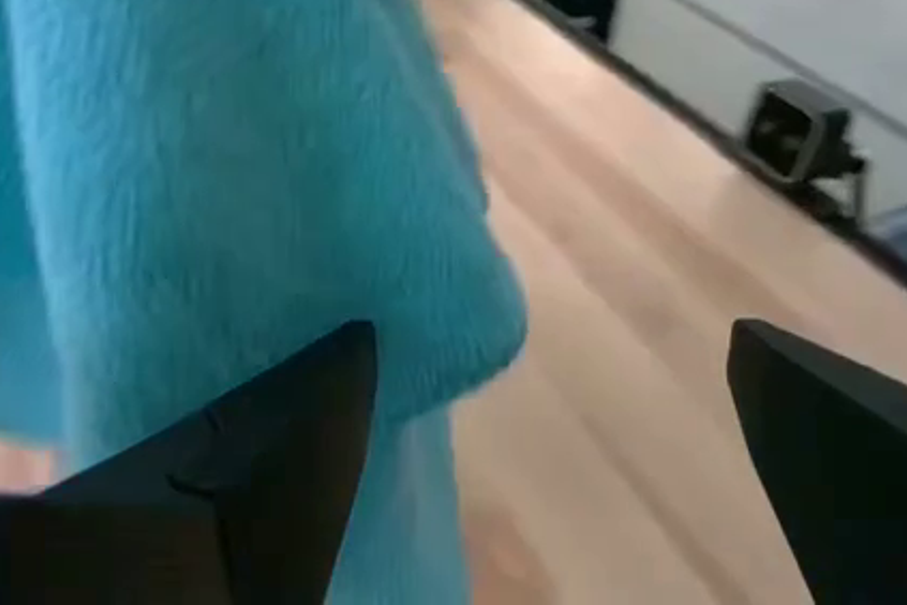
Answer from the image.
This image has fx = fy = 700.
What's the left-right separation from the fingertips to the soft pale blue cloth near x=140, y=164? 0.056 m left
the depth at the soft pale blue cloth? 0.090 m
